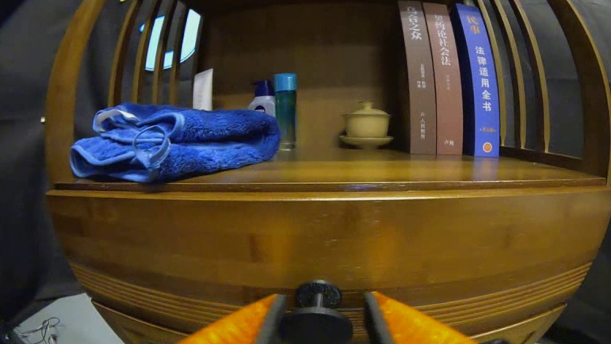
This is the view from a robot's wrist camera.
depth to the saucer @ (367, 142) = 384 millimetres
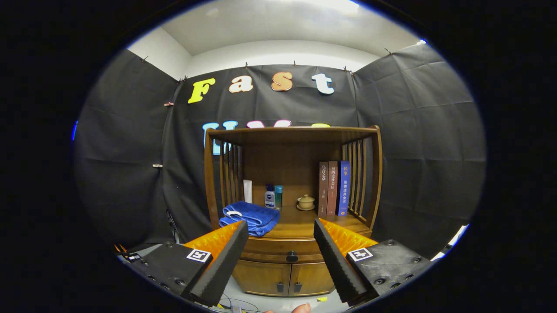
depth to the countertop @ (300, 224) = 497 millimetres
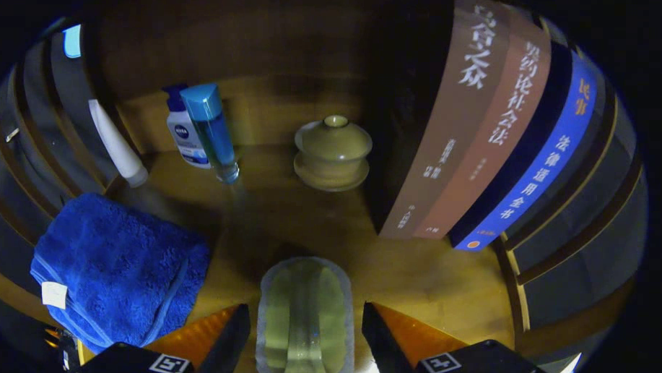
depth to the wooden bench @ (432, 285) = 195 millimetres
